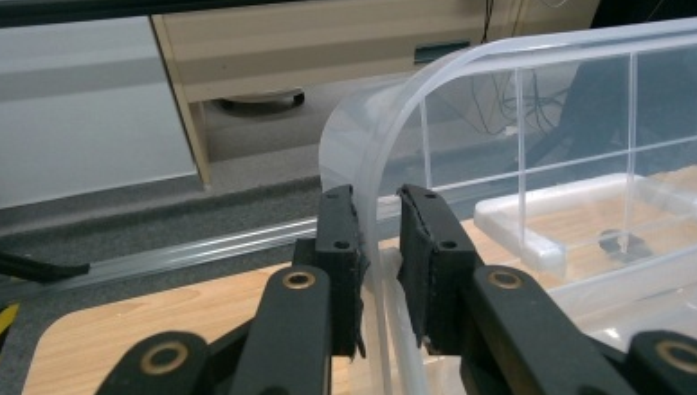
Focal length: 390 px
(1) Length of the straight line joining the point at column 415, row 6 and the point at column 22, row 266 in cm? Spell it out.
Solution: One hundred thirty-three centimetres
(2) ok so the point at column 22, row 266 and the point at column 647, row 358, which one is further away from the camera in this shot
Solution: The point at column 22, row 266
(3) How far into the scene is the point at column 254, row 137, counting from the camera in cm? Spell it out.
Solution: One hundred fifty-nine centimetres
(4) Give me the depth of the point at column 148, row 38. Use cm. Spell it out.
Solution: One hundred two centimetres
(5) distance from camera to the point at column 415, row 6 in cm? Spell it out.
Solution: One hundred twenty-three centimetres
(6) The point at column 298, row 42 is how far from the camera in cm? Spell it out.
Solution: One hundred seventeen centimetres
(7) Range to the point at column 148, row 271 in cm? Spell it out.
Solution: One hundred eight centimetres
